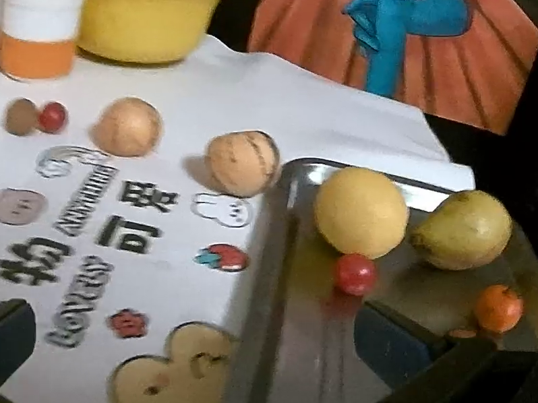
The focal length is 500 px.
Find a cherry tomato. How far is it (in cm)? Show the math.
Position in the image: (356, 273)
Edges: (355, 253), (355, 295)
Size in the image = 295 − 253 = 42 px
Actual size ≈ 2.4 cm
Distance from the camera = focal length × actual size / size in the image = 500 × 2.4 / 42 = 28.6 cm
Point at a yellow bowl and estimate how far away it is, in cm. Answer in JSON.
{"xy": [128, 24], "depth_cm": 50.4}
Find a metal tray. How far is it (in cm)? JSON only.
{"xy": [296, 380], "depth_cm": 21.2}
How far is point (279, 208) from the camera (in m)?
0.325
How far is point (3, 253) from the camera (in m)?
0.251
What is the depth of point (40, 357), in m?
0.198
